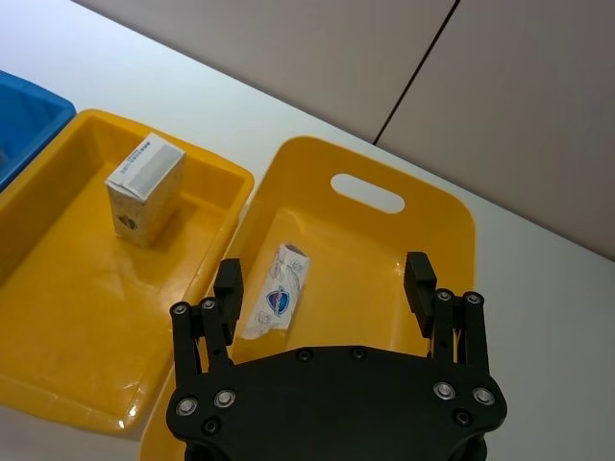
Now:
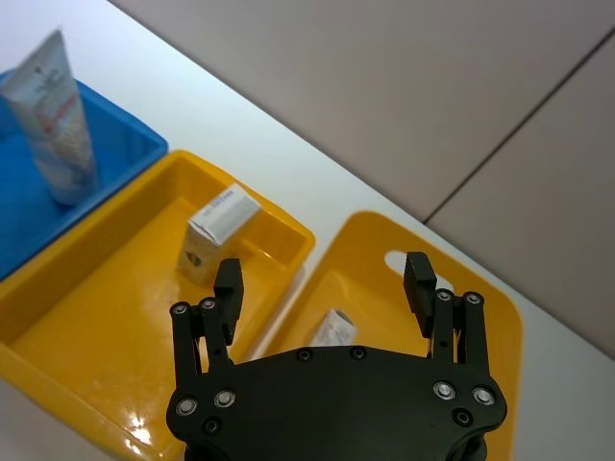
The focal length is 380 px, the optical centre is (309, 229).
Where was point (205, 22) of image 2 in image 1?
out of view
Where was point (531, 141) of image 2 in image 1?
[459, 31]
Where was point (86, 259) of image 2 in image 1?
[13, 244]
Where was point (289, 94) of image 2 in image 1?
[204, 30]
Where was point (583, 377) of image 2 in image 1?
[543, 263]
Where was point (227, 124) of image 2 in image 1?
[144, 75]
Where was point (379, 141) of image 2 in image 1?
[308, 64]
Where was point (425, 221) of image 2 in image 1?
[373, 142]
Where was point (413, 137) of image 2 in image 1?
[341, 52]
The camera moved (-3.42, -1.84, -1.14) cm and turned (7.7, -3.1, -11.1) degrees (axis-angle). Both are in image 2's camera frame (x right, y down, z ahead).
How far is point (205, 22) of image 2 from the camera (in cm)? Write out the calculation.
Same point in image 1: out of view, so can't triangulate
Estimated depth ≈ 52.5 cm
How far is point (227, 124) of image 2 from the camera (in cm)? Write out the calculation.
Same point in image 1: (144, 75)
Lens distortion: small
With the camera's turn undone = (144, 75) rotated by (-7.7, 3.1, 11.1) degrees = (200, 109)
Parallax in x = 200 - 227 = -27 px
Pixels from centre = 200 - 309 = -109 px
Depth = (focal length · move right - pixels from centre · move ahead) / parallax = (380 · (-3.42) - (-109) · (-1.14)) / (-27) = (-1299.6 - 124.26) / (-27) = -1423.86 / (-27) = 52.7 cm
